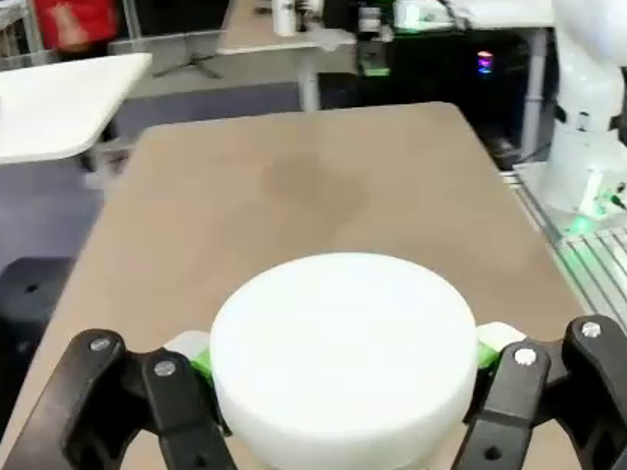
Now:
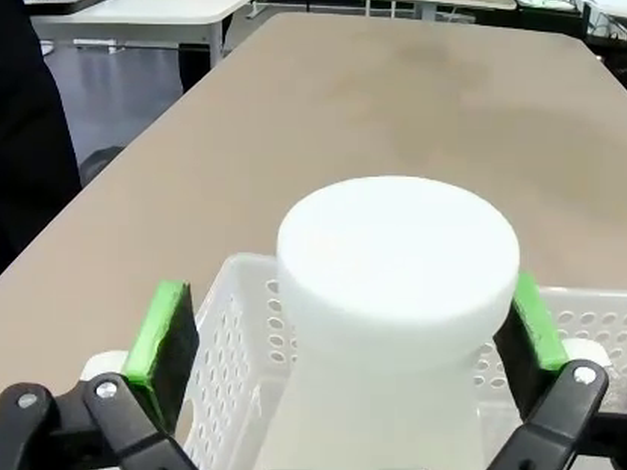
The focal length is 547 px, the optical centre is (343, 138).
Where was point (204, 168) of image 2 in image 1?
hidden
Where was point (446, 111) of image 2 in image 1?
hidden
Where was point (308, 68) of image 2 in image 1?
[180, 227]
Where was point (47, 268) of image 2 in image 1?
out of view
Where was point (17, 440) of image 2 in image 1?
on the gripper
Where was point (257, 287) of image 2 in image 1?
out of view
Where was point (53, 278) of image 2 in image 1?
out of view
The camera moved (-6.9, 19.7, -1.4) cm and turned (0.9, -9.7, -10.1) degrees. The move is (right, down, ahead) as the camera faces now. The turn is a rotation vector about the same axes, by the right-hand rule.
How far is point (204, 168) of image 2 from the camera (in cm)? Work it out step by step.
In image 1: hidden, so can't triangulate
Depth by eye ≈ 48.2 cm
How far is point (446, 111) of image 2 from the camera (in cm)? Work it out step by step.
In image 1: hidden, so can't triangulate
Depth by eye ≈ 62.5 cm
